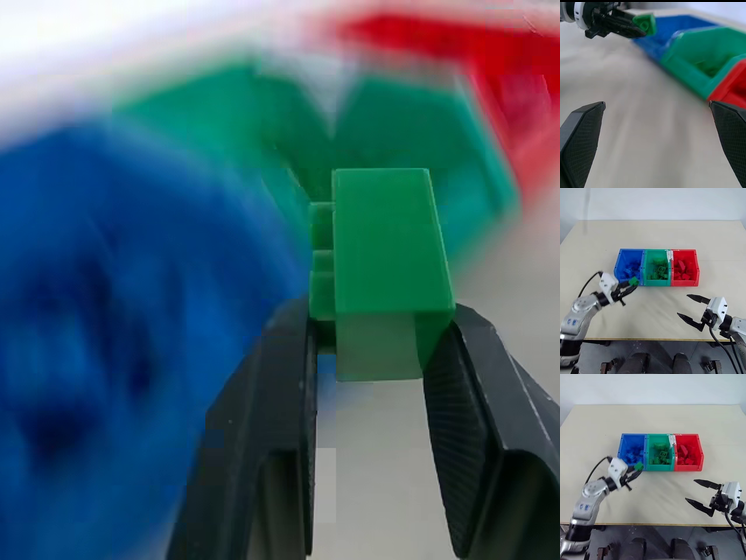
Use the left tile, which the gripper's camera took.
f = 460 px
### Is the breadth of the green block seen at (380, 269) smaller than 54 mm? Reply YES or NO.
YES

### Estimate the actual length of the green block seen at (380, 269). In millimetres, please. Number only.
43

